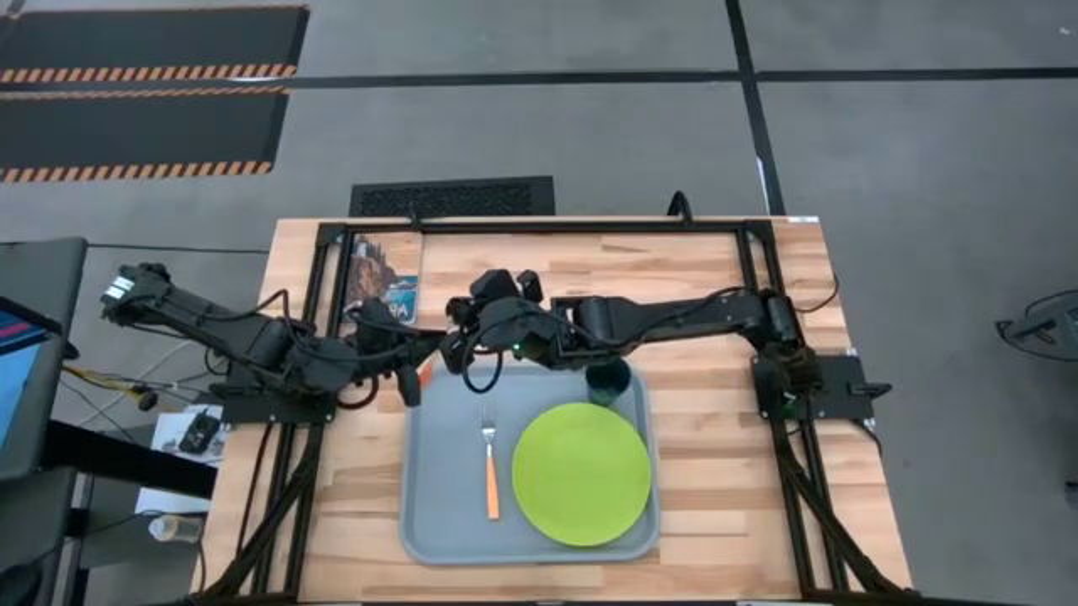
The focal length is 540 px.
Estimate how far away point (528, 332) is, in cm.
59.5
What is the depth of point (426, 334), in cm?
79.7
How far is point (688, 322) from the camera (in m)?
0.64
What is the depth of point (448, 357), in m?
0.68
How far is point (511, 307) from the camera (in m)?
0.61
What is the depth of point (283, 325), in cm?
69.7
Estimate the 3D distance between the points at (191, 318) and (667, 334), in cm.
60.9
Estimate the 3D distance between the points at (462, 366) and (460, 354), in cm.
1.9
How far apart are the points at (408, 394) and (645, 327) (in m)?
0.32
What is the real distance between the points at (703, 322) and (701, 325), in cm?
0.5
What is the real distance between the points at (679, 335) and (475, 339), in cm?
26.3
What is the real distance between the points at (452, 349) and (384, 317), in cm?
10.9
